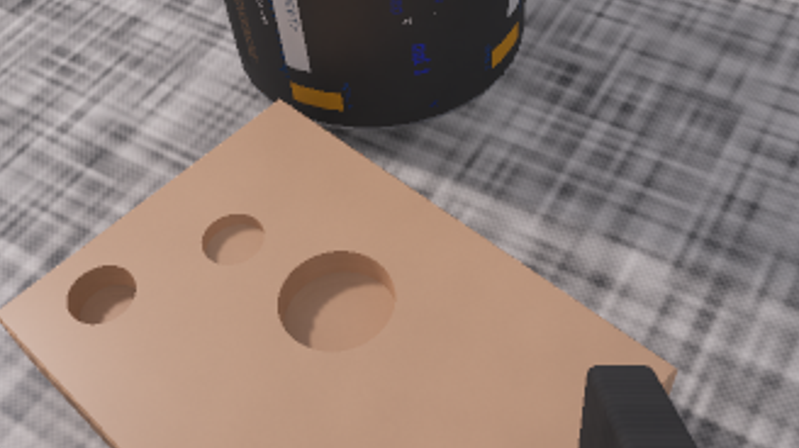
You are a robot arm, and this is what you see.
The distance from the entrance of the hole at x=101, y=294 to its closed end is 0.007m.
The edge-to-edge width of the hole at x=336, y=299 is 0.022m.
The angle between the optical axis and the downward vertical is 37 degrees.
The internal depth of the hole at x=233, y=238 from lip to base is 0.004m.
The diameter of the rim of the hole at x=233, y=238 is 0.013m.
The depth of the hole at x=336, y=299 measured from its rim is 0.007m.
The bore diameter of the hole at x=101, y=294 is 0.013m.
